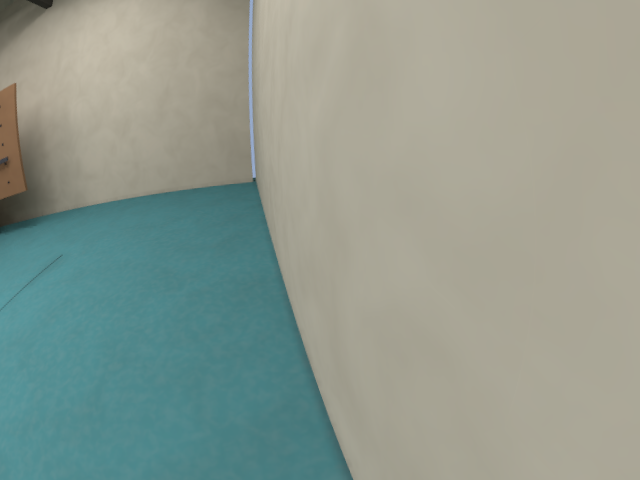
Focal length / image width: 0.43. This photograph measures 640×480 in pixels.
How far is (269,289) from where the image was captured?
152.8 centimetres

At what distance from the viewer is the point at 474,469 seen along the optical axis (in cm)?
16.9

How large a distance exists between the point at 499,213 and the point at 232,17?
4.341 meters

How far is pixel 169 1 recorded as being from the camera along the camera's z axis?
2.425m

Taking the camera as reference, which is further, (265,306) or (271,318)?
(265,306)

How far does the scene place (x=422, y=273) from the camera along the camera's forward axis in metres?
0.263

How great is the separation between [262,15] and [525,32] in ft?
7.361

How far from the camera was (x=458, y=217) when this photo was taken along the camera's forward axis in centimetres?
20.3

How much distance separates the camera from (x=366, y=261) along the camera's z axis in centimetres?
39.9

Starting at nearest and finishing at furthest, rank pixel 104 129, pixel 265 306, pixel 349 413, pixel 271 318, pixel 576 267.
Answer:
pixel 576 267 < pixel 349 413 < pixel 271 318 < pixel 265 306 < pixel 104 129

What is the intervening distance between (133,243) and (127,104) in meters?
2.432

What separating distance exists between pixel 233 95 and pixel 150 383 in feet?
12.029

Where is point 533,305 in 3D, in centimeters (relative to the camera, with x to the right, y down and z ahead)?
(13.7, 4.2, 13.5)

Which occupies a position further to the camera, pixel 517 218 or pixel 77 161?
pixel 77 161

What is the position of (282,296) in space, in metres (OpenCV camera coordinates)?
(-0.206, 0.310, 1.471)

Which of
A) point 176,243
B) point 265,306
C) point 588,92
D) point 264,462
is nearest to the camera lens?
point 588,92

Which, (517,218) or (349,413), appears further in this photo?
(349,413)

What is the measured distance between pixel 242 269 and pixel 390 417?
1.501 metres

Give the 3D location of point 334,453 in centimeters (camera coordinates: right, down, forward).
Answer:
(4.6, 68.0, 68.7)

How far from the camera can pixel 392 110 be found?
27.2cm

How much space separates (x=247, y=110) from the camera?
3516 mm

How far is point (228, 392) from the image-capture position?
0.893m

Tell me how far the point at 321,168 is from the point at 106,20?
4.708 meters
